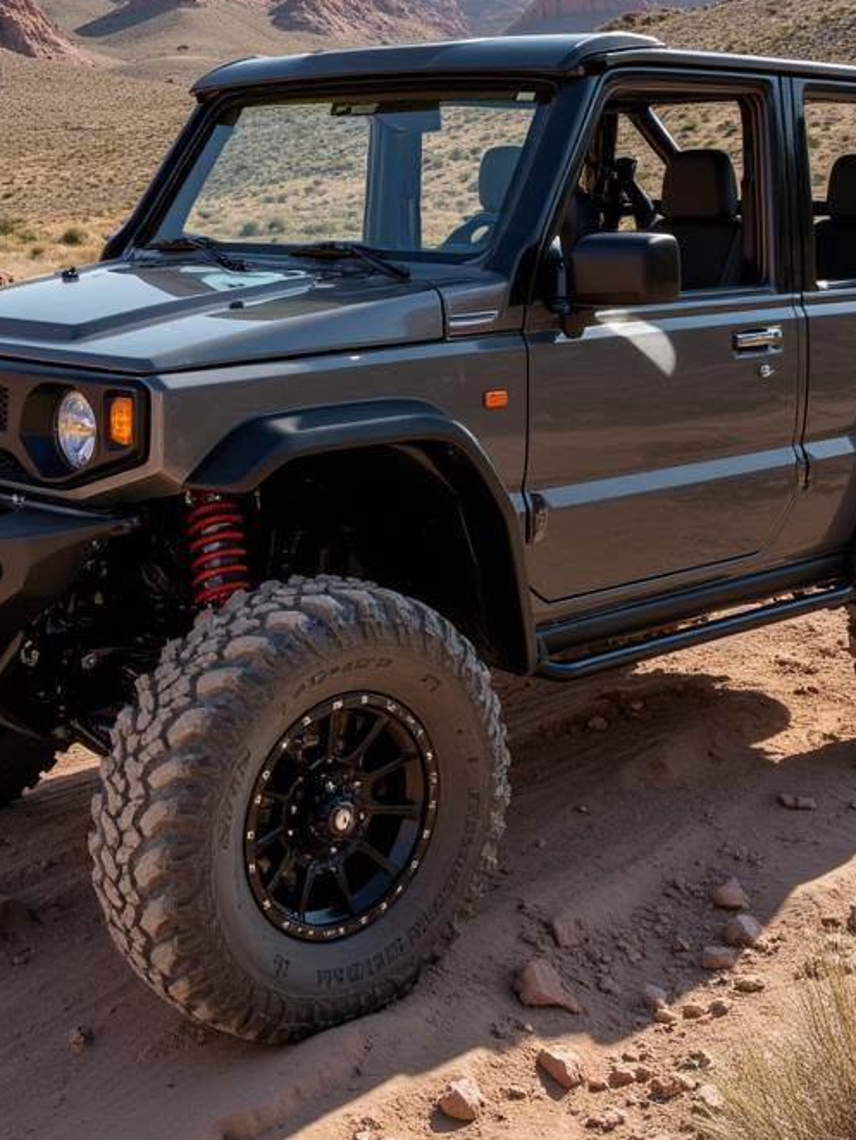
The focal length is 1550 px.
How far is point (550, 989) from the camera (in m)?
3.646
